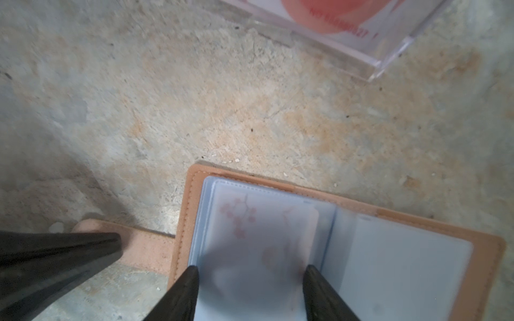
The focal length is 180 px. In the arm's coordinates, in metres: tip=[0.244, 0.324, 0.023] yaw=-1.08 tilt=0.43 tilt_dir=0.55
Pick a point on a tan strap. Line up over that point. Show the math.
Tan strap: pixel (144, 247)
Going straight down, the gripper lands at: (250, 273)
Error right in the image ≈ -0.063 m
Error up in the image ≈ 0.008 m
Image right, in the arm's axes = (cos(yaw), sin(yaw)) = (cos(-1.08), sin(-1.08)) = (0.471, -0.882)
Image up, in the arm's axes = (-sin(yaw), cos(yaw)) = (0.882, 0.471)
Move = error right * image right + error up * image up = -0.063 * (0.471, -0.882) + 0.008 * (0.882, 0.471) = (-0.023, 0.059) m
Target = tip + move = (0.244, 0.324) + (-0.023, 0.059) = (0.221, 0.383) m
Length of the move = sqrt((-0.023)^2 + 0.059^2) = 0.063 m
Already lined up (within 0.02 m)? 0.063 >= 0.02, so no
